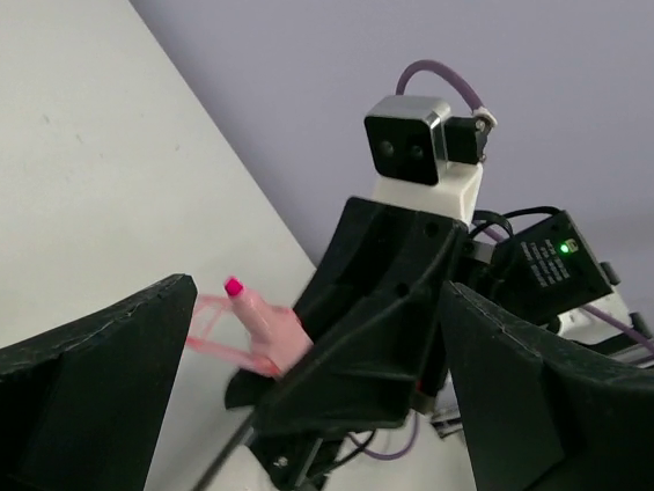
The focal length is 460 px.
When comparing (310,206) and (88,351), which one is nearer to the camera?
(88,351)

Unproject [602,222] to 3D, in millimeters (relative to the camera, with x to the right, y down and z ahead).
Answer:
(392, -32, 637)

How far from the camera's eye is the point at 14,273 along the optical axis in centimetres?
39.5

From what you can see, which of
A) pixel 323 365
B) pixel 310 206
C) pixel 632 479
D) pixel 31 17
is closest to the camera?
pixel 632 479

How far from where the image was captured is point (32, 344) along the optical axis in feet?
0.291

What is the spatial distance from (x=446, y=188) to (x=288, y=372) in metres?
0.128

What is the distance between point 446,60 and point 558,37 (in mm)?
146

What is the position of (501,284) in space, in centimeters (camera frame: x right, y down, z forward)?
(10.5, 2.3, 27.1)

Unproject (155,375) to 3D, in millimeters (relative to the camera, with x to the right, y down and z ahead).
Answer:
(-46, 35, 122)

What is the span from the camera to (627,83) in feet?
1.872

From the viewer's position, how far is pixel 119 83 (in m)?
0.623

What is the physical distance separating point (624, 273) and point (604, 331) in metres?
0.250

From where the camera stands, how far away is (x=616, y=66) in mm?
569

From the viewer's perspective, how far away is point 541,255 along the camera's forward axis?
26.4cm

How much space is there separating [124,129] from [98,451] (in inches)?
22.57

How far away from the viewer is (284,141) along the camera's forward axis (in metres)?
0.772

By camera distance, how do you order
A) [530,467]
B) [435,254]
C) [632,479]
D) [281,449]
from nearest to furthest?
[632,479]
[530,467]
[435,254]
[281,449]

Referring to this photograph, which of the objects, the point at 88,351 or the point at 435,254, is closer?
the point at 88,351

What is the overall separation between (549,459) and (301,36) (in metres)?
0.731

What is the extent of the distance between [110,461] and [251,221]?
2.024 ft

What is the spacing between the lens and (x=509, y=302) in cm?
27.1

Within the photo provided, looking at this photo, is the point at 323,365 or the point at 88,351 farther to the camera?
the point at 323,365

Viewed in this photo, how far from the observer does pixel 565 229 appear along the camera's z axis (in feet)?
0.854
